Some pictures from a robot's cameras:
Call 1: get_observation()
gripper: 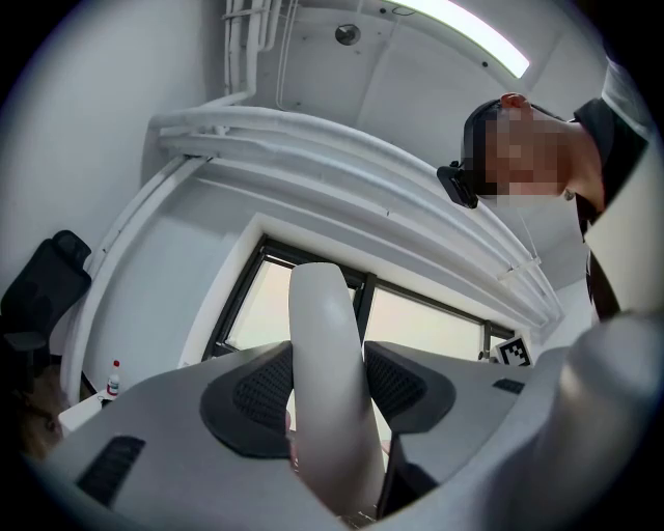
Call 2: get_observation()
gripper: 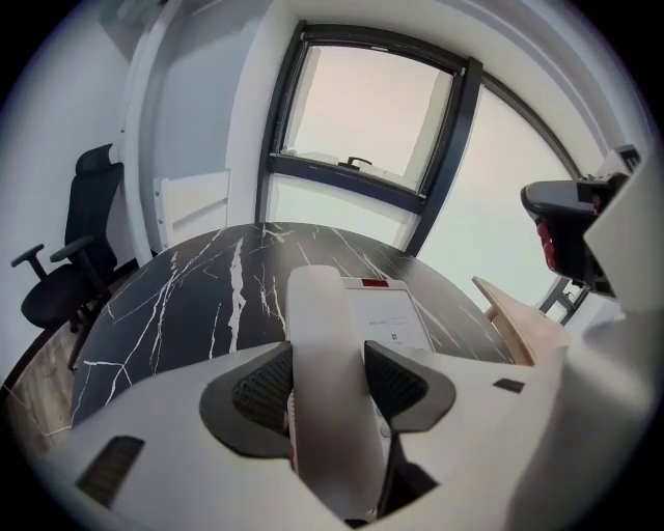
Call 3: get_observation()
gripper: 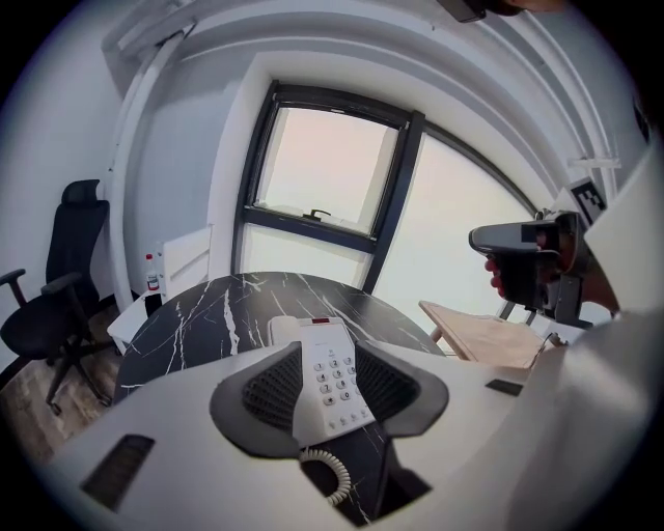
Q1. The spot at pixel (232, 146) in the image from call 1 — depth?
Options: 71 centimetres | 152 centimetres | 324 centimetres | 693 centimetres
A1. 71 centimetres

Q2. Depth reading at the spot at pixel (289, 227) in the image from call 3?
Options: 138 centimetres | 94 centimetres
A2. 94 centimetres

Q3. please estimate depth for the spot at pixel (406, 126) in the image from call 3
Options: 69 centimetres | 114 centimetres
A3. 69 centimetres

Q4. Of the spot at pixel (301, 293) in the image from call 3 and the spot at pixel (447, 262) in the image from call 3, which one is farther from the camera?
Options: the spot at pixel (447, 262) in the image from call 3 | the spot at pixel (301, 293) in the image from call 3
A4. the spot at pixel (447, 262) in the image from call 3

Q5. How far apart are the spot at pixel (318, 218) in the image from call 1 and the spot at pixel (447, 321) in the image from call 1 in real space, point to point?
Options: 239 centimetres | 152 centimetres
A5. 152 centimetres

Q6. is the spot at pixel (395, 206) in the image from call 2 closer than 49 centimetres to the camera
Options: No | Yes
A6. No

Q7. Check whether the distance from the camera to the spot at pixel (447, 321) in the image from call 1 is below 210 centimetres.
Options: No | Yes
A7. Yes

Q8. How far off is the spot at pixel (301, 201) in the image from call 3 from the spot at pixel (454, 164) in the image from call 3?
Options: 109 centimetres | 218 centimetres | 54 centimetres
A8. 109 centimetres

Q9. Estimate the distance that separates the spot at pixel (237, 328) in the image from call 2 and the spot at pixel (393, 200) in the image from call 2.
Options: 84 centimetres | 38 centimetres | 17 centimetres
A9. 84 centimetres

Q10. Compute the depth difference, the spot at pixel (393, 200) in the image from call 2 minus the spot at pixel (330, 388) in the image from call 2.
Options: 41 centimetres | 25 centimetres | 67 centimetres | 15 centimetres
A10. 67 centimetres

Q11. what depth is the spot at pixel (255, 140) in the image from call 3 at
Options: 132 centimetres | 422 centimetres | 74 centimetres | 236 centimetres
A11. 74 centimetres

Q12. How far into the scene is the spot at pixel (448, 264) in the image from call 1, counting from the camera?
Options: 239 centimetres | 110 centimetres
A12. 110 centimetres

